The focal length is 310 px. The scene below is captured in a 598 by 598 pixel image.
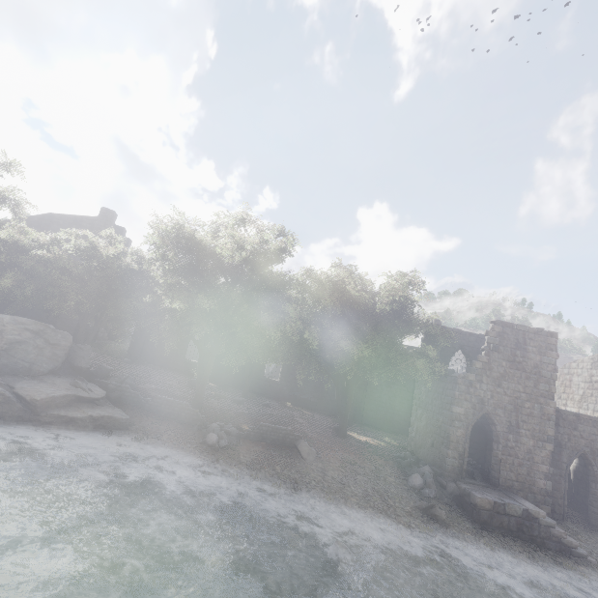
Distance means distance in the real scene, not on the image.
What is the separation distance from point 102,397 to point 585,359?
1241 inches

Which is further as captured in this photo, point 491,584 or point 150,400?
point 150,400

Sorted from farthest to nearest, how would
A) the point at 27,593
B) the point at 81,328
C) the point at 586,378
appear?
the point at 586,378 > the point at 81,328 > the point at 27,593

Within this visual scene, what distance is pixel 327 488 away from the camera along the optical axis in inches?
564

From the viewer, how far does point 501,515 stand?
1543 centimetres

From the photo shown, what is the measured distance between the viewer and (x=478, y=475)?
18.6 metres

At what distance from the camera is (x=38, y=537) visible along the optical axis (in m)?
8.22

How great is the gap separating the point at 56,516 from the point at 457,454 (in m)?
18.8

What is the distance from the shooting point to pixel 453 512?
15.7m

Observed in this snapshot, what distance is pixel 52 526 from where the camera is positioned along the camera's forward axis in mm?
8661

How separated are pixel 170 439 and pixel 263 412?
807 centimetres

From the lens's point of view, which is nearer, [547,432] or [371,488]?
[371,488]

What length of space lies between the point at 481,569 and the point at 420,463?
697 cm

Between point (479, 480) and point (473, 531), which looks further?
point (479, 480)

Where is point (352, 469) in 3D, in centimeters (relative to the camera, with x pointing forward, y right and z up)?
(1666, 283, -911)

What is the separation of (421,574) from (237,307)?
14.6 m

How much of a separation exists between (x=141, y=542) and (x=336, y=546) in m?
6.03

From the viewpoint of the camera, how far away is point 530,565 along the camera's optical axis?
1337cm

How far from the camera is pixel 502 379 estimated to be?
62.3 feet

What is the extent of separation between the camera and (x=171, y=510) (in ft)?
34.5

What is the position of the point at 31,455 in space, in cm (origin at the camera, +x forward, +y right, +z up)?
(1087, -942, -551)

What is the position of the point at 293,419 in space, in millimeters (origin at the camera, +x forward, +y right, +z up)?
(21916, -431, -8538)

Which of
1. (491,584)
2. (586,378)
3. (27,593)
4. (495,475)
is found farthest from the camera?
(586,378)
